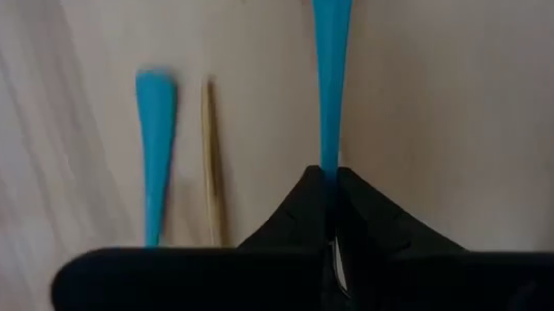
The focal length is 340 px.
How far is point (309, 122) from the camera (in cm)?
13.0
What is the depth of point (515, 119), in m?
0.109
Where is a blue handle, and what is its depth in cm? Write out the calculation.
Location: (155, 85)
Edge pixels: (154, 70), (163, 211)
Span in the image = √((163 − 154)² + (211 − 70)²) = 141 px
Real span ≈ 6.5 cm
Distance = focal length × real span / span in the image = 340 × 6.5 / 141 = 15.7 cm
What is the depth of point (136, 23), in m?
0.146
